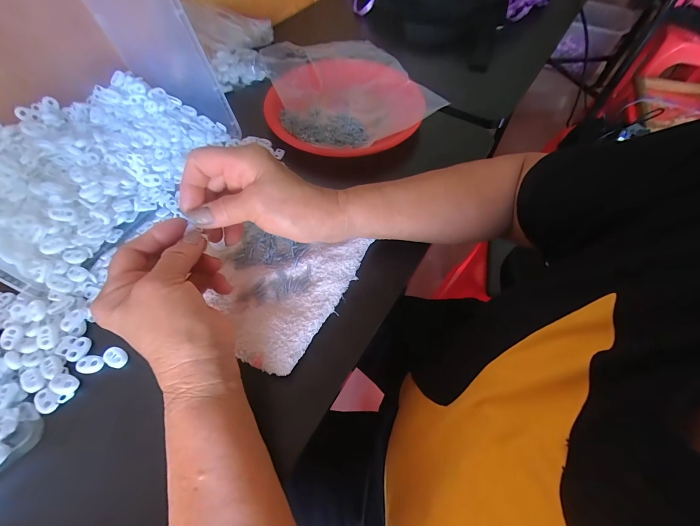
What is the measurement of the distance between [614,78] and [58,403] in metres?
2.16

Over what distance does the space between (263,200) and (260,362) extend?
13.9 cm

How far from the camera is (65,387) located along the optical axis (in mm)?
268

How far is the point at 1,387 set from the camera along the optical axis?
266 millimetres

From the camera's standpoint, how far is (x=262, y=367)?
0.27m

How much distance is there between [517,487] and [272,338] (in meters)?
0.20

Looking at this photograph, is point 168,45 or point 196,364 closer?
point 196,364

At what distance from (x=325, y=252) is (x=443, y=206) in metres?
0.12

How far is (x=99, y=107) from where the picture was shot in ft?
1.27

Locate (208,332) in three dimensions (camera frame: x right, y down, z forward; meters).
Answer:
(-0.099, 0.049, 0.217)

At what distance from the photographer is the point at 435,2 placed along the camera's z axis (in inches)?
22.13

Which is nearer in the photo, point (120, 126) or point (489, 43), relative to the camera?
point (120, 126)

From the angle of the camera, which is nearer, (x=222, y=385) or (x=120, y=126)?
(x=222, y=385)

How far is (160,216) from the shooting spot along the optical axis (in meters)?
0.36

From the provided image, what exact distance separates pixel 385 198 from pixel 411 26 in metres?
0.48

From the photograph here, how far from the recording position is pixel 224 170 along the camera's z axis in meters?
0.24

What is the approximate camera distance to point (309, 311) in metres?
0.29

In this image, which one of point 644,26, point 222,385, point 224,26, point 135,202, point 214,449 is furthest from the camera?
point 644,26

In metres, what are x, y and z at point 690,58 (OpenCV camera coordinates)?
(1.362, -0.818, 1.240)

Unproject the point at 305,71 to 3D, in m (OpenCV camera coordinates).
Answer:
(-0.071, -0.302, 0.491)

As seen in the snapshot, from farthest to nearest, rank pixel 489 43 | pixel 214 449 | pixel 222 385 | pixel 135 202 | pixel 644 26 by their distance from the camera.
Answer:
pixel 644 26
pixel 489 43
pixel 135 202
pixel 222 385
pixel 214 449

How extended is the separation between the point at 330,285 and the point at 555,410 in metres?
0.20

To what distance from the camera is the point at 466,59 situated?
0.63 meters
